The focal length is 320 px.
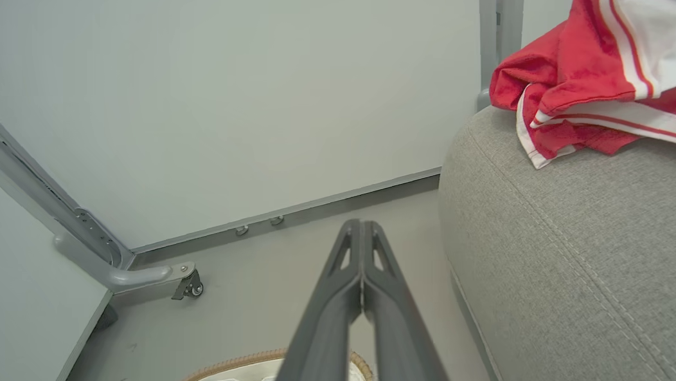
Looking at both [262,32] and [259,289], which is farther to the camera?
[259,289]

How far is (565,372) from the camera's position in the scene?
200 mm

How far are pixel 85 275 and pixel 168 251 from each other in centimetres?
25.3

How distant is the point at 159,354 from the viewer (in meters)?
0.66

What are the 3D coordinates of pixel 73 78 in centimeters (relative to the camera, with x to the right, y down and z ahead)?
(-49.1, -20.9, 59.0)

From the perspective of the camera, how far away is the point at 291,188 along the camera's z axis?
2.502ft

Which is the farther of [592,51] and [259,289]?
[259,289]

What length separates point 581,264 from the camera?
0.21 m

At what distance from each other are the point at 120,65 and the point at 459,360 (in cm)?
77.5

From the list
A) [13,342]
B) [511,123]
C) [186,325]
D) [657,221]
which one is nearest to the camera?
[657,221]

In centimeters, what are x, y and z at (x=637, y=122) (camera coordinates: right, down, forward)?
(22.7, -5.2, 22.4)

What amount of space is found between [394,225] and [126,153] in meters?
0.61

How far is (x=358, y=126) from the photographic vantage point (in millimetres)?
676

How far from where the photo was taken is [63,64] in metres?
0.57

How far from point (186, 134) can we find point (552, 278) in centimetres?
67.7

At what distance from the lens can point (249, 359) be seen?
16.47 inches

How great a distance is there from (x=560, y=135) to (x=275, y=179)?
59.1 centimetres

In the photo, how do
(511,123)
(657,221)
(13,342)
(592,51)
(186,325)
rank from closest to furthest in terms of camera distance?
(657,221)
(592,51)
(511,123)
(13,342)
(186,325)

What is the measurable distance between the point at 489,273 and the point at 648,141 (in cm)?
16.7

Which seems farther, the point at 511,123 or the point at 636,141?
the point at 511,123

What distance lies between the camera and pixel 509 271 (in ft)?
0.86

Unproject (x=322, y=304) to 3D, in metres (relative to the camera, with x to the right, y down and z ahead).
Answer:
(-0.003, 0.026, 0.072)

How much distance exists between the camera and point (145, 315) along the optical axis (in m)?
0.76
